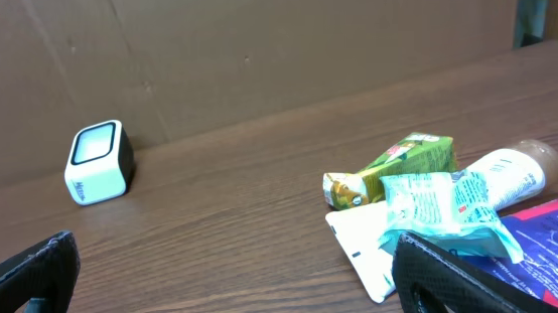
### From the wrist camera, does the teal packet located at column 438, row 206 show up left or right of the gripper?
Right.

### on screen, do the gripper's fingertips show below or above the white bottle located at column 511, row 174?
Below.

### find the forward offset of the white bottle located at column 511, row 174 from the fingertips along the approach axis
Approx. 0.158 metres.

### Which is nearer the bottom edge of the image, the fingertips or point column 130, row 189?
The fingertips.

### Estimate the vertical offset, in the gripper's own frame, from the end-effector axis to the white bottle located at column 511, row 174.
0.073 metres down.

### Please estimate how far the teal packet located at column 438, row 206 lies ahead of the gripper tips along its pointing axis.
Approx. 0.116 metres.

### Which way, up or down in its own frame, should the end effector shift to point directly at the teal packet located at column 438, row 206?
Down.

